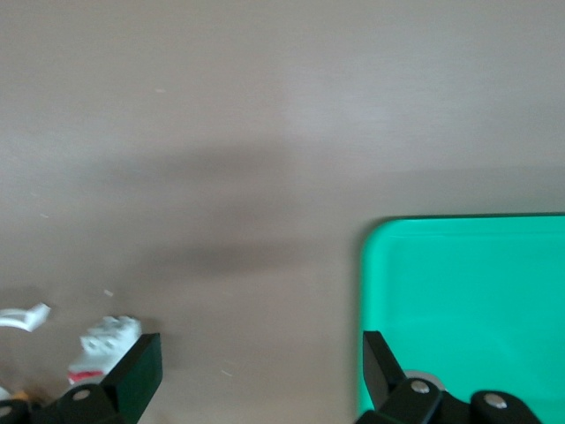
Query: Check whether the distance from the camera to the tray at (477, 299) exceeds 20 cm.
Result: yes
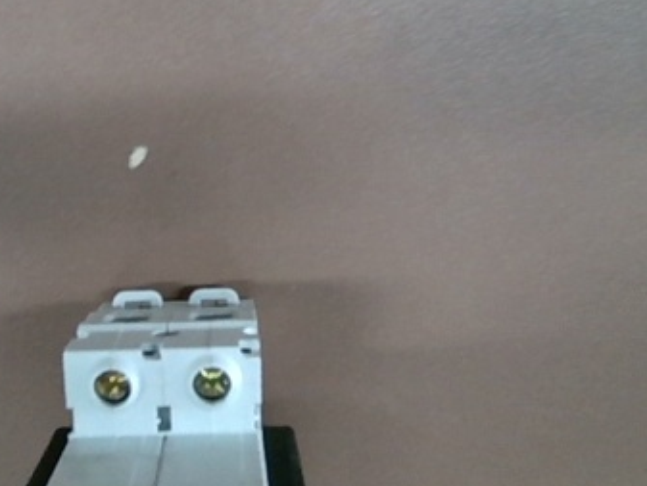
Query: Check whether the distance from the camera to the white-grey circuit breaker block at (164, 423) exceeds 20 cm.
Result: no
